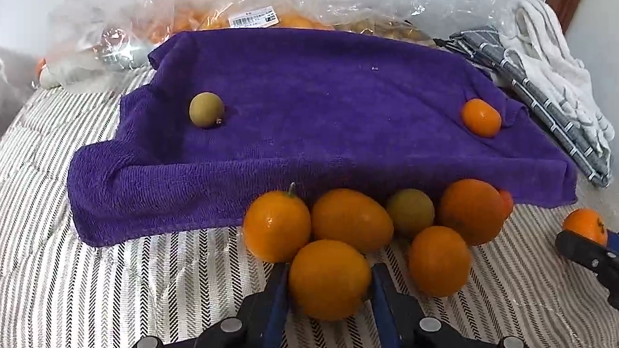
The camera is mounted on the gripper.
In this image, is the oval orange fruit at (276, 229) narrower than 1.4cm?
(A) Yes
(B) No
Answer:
(B)
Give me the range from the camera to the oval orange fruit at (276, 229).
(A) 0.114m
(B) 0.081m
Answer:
(A)
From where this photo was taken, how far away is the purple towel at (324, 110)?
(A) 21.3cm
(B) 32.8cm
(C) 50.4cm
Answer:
(A)
